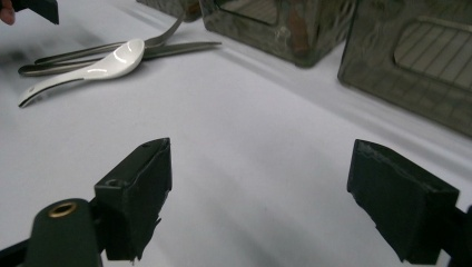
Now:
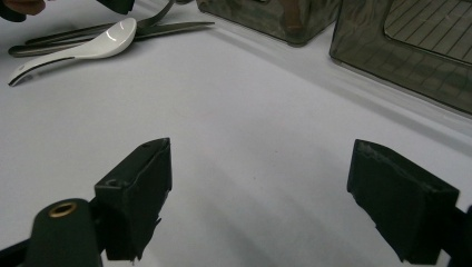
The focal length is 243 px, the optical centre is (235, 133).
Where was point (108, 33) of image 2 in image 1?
[116, 55]
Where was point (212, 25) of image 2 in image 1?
[219, 45]
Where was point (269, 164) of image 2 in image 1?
[280, 192]
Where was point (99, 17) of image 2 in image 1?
[107, 35]
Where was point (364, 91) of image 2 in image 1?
[374, 116]
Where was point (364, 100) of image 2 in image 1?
[374, 125]
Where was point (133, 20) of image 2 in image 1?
[140, 41]
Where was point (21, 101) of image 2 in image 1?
[31, 123]
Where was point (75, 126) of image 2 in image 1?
[84, 149]
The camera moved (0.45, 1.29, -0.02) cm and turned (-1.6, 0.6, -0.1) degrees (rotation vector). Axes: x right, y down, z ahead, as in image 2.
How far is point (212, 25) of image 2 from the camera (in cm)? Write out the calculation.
Same point in image 1: (219, 45)
Lens distortion: small
Corrected for the turn = (219, 45) rotated by (1.6, -0.6, 0.1) degrees = (216, 37)
Parallax in y = 37 - 25 = 12 px
Pixels from centre = 37 - 133 = -96 px
Depth = (focal length · move down - pixels from centre · move ahead) / parallax = (243 · 1.29 - (-96) · (-0.02)) / 12 = (313.47 - 1.92) / 12 = 311.55 / 12 = 26.0 cm
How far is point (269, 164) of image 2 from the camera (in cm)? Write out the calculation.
Same point in image 1: (280, 192)
Lens distortion: small
Corrected for the turn = (280, 192) rotated by (1.6, -0.6, 0.1) degrees = (277, 185)
Parallax in y = 185 - 164 = 21 px
Pixels from centre = 185 - 133 = 52 px
Depth = (focal length · move down - pixels from centre · move ahead) / parallax = (243 · 1.29 - 52 · (-0.02)) / 21 = (313.47 - (-1.04)) / 21 = 314.51 / 21 = 15.0 cm
